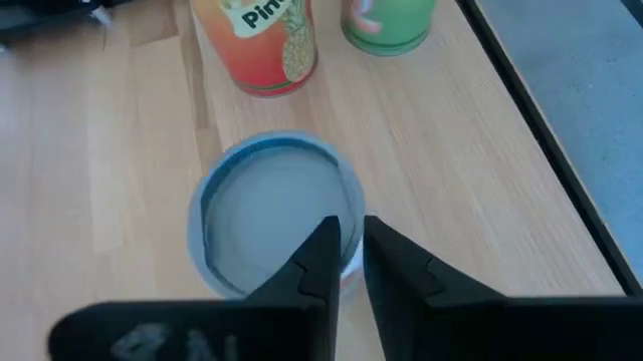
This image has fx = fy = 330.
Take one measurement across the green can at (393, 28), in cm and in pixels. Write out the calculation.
Physical size ≈ 6.2 cm
Opposite edges: (342, 28), (429, 28)
Size in the image = 429 - 342 = 87 px
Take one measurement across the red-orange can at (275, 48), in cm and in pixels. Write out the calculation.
Physical size ≈ 6.6 cm
Opposite edges: (214, 48), (315, 48)
Size in the image = 315 - 214 = 101 px
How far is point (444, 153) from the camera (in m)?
0.20
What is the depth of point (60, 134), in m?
0.29
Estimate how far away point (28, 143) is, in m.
0.29
